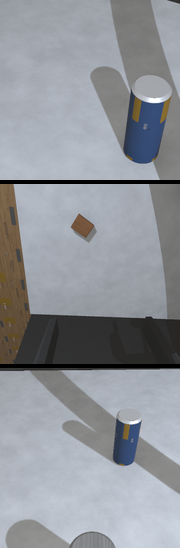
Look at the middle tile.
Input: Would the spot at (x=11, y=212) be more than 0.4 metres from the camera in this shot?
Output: Yes
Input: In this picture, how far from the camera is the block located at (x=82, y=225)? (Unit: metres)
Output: Maybe 0.299 metres.
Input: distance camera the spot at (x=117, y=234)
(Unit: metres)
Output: 0.338 metres or so.
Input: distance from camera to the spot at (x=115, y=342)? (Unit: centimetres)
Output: The spot at (x=115, y=342) sits about 47.8 centimetres away.
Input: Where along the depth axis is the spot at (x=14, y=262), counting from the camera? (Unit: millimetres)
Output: 1186 millimetres.
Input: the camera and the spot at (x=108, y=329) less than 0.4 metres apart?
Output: No
